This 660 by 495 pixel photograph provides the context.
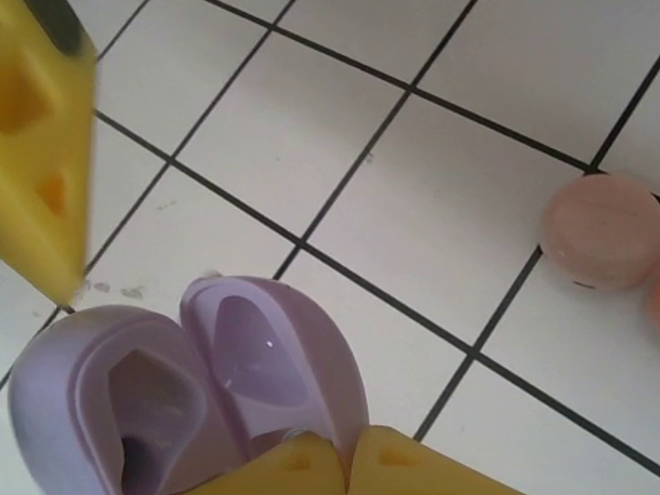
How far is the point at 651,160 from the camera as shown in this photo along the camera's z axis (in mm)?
260

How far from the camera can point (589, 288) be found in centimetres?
24.3

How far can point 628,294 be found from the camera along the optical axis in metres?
0.244

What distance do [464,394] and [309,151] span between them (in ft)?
0.483

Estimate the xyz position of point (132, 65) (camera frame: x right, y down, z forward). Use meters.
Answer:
(-0.125, -0.115, 0.372)

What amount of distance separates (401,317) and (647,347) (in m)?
0.102

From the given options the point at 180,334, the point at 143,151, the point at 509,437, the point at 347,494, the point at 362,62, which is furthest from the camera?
the point at 143,151

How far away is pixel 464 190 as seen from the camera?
0.280 m

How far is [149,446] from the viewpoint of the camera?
3.52 inches

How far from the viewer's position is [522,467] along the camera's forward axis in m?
0.234

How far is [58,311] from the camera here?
32.5cm

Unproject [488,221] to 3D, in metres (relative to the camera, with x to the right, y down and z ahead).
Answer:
(0.074, -0.012, 0.272)

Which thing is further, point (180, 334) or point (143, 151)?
point (143, 151)

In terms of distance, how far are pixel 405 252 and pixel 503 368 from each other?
69 millimetres

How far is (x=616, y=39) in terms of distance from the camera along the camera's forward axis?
0.284m

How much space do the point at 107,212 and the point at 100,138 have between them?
53mm

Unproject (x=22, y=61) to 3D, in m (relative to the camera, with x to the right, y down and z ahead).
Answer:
(-0.044, -0.027, 0.084)

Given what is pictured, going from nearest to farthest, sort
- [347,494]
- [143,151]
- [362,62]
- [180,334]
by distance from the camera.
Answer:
[347,494] < [180,334] < [362,62] < [143,151]

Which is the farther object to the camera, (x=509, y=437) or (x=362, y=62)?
(x=362, y=62)

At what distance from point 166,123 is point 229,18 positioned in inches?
3.06

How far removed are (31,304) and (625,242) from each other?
0.305 metres

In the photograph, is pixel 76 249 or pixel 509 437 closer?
pixel 76 249

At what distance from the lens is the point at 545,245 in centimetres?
24.7
